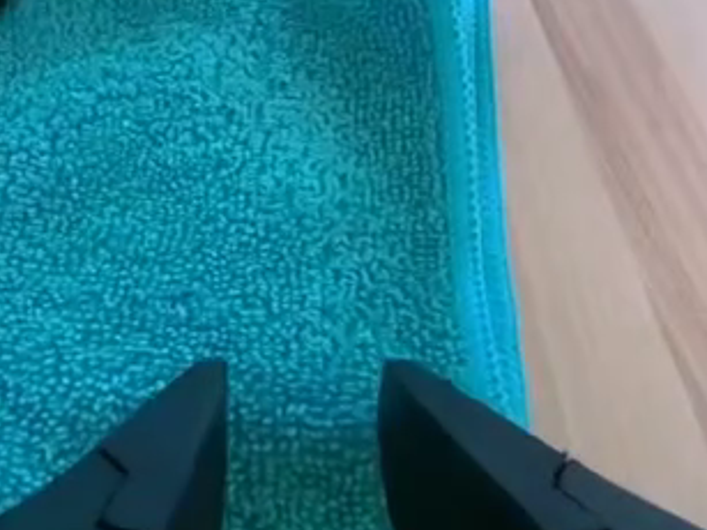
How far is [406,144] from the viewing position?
0.155 m

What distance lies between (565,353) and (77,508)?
0.354 ft

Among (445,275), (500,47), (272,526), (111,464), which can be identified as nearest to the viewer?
(111,464)

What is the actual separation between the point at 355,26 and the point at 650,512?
124 mm

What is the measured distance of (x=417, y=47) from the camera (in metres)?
0.161

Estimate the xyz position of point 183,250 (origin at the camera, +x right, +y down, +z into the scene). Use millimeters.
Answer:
(-32, -3, 138)

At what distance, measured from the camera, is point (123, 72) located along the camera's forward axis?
15.1cm

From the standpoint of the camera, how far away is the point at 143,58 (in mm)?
154

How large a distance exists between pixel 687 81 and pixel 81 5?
13.8 cm

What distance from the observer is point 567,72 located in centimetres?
18.1

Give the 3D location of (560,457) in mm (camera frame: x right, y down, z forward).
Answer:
(20, 19, 78)

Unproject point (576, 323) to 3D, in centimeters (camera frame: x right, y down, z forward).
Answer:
(4.2, 1.1, 15.1)

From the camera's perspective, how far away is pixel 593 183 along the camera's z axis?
0.167 meters

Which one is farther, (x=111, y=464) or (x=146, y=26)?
(x=146, y=26)

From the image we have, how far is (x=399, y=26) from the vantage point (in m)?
0.163

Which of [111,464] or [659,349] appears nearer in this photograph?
[111,464]

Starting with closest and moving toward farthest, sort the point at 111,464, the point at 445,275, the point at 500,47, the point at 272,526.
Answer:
1. the point at 111,464
2. the point at 272,526
3. the point at 445,275
4. the point at 500,47

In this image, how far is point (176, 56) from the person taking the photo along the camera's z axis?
0.510 feet

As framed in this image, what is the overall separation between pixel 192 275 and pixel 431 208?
0.158 feet

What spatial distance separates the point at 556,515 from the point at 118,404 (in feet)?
0.264

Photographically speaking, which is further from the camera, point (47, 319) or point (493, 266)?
point (493, 266)

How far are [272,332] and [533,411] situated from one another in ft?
0.162

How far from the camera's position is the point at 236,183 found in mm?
146
